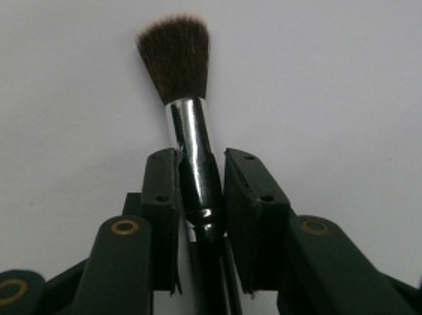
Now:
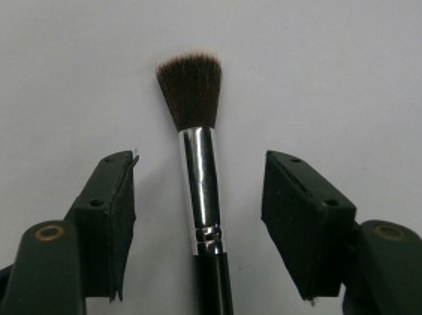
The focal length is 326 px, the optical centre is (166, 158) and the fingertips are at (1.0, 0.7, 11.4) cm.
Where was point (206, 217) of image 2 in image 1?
[202, 197]
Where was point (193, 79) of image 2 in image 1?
[177, 45]
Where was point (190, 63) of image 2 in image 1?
[171, 27]
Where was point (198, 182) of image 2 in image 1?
[191, 159]
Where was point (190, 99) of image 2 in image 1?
[175, 67]
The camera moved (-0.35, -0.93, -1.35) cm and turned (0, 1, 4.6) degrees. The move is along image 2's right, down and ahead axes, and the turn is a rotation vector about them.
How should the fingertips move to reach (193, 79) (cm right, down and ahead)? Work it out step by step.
Same point in image 1: (177, 45)
Lens distortion: small
Without the rotation = (177, 45) rotated by (0, -1, -4.6) degrees = (162, 45)
Parallax in y = 45 - 79 = -34 px
Pixels from centre = 45 - 158 = -113 px
Depth = (focal length * move down - pixels from centre * move ahead) / parallax = (326 * (-0.93) - (-113) * (-1.35)) / (-34) = (-303.18 - 152.55) / (-34) = -455.73 / (-34) = 13.4 cm
Right of the camera = (x - centre x) * depth / focal length = (193 - 166) * 13.4 / 326 = 1.1 cm
Down from the camera = (y - centre y) * depth / focal length = (79 - 158) * 13.4 / 326 = -3.2 cm
Offset = (right, down, depth) - fingertips = (1.1, -3.2, 13.4) - (1.0, 0.7, 11.4) = (0.1, -3.9, 2.0) cm
Is that point where the fingertips would close? no
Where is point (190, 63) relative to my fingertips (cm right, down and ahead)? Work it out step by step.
Same point in image 1: (171, 27)
Lens distortion: small
Without the rotation = (171, 27) rotated by (0, -1, -4.6) degrees = (155, 27)
Parallax in y = 27 - 63 = -36 px
Pixels from centre = 27 - 158 = -131 px
Depth = (focal length * move down - pixels from centre * move ahead) / parallax = (326 * (-0.93) - (-131) * (-1.35)) / (-36) = (-303.18 - 176.85) / (-36) = -480.03 / (-36) = 13.3 cm
Right of the camera = (x - centre x) * depth / focal length = (190 - 166) * 13.3 / 326 = 1.0 cm
Down from the camera = (y - centre y) * depth / focal length = (63 - 158) * 13.3 / 326 = -3.9 cm
Offset = (right, down, depth) - fingertips = (1.0, -3.9, 13.3) - (1.0, 0.7, 11.4) = (0.0, -4.6, 1.9) cm
Is that point where the fingertips would close? no
